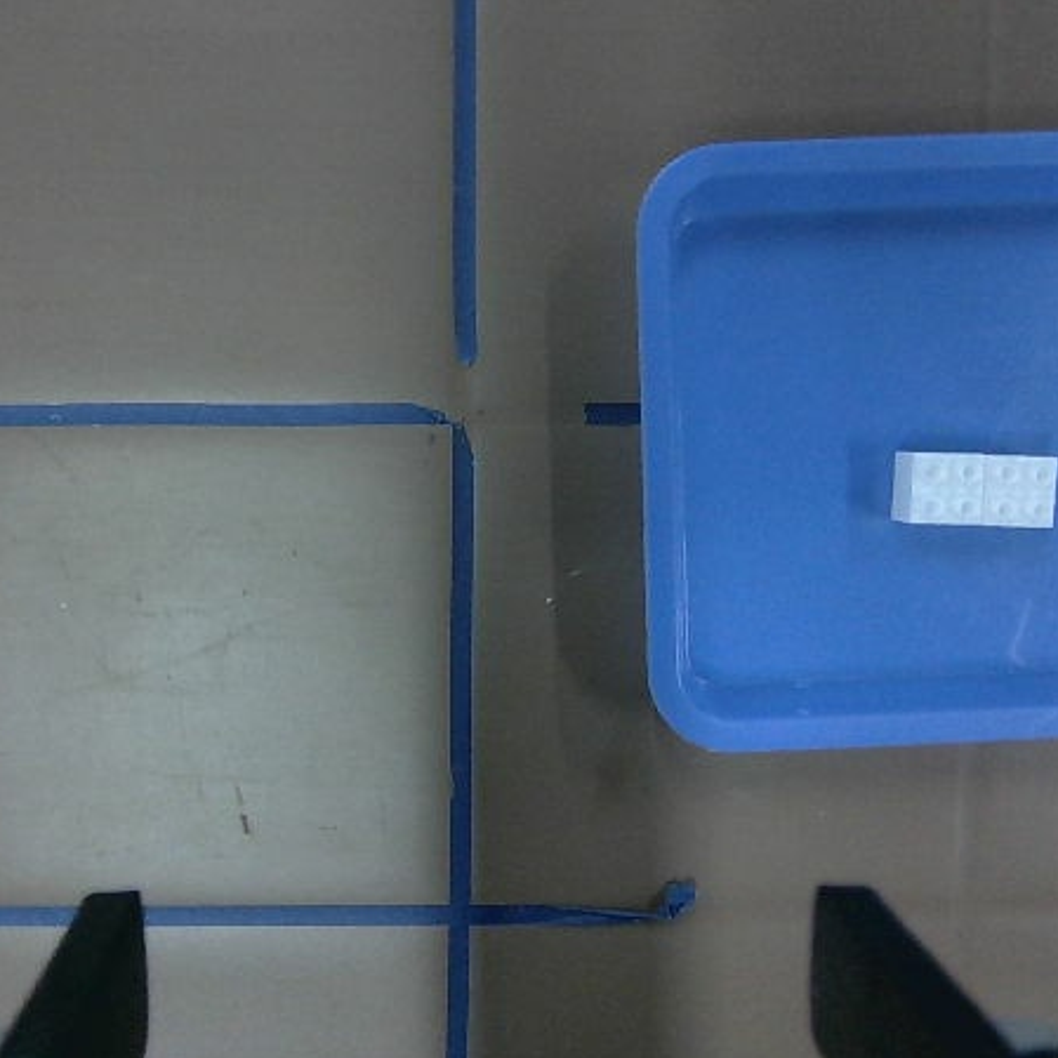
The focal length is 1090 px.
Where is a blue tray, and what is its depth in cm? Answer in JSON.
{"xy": [856, 302], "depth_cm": 50.2}
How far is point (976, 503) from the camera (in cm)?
48.9
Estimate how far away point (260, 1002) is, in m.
0.529
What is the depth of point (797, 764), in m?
0.521
